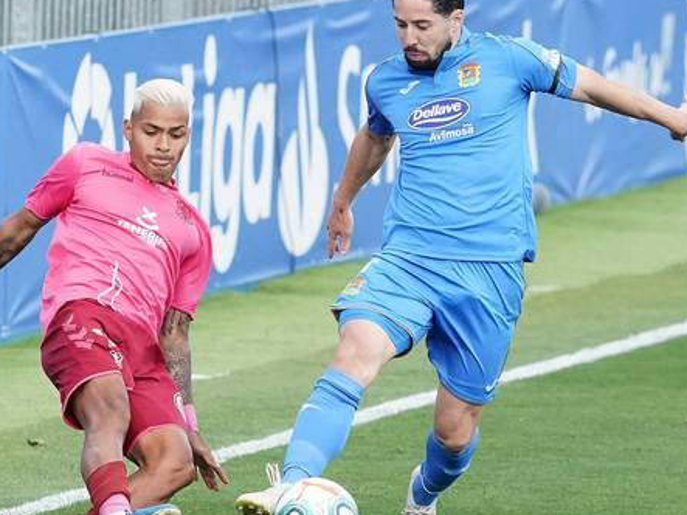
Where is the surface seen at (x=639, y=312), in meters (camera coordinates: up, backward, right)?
(-0.34, -31.55, 1.81)

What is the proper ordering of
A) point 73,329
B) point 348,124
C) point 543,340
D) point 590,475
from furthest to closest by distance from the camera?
point 348,124, point 543,340, point 590,475, point 73,329

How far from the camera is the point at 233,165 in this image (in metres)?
32.6

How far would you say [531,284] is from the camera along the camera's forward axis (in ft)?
111

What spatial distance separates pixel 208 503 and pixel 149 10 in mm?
12138

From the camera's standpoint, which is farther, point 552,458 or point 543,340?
point 543,340

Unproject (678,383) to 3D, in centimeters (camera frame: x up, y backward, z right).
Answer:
(-65, -2661, 172)

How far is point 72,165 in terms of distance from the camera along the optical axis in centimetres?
1827

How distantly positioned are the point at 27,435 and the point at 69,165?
560 centimetres

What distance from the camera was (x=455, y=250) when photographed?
1769cm

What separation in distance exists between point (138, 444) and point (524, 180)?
1701 millimetres

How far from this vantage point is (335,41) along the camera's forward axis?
35221 millimetres

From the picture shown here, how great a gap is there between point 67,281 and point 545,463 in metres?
4.81

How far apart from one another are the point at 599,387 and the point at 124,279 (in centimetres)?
874

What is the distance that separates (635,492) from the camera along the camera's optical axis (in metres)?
21.0

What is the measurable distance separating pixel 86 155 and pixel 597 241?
1968 cm

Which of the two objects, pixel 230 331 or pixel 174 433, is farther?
pixel 230 331

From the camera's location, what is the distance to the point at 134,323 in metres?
17.8

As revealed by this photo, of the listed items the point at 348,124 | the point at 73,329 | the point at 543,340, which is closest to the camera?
the point at 73,329

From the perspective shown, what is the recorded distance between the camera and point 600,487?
836 inches

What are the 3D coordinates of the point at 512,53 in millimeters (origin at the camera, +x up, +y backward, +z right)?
(712, -18069, 590)

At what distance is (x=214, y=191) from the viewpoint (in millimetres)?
32088

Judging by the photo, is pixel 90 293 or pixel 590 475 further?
pixel 590 475
